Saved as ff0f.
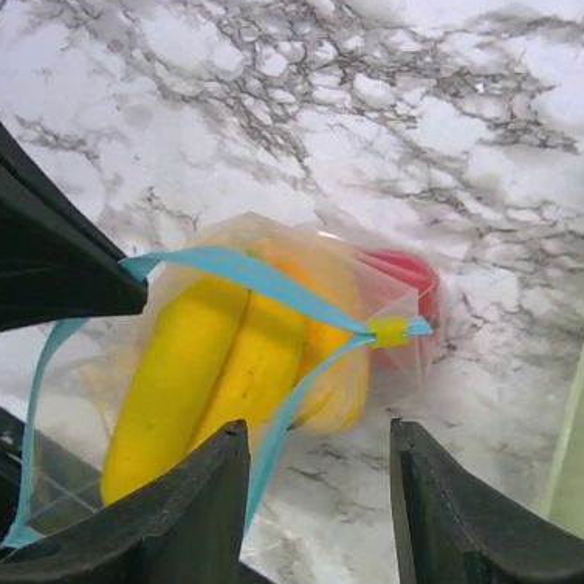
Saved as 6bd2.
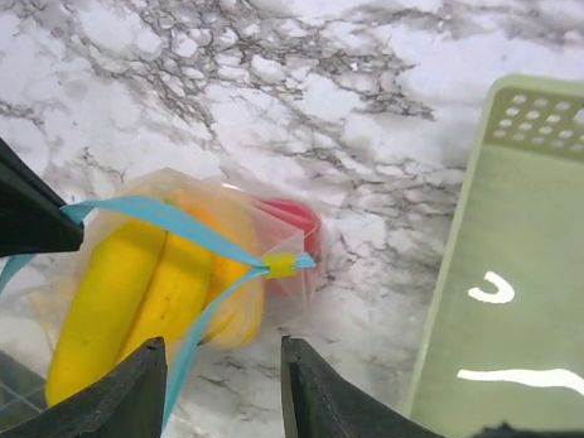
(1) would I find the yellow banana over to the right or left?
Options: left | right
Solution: left
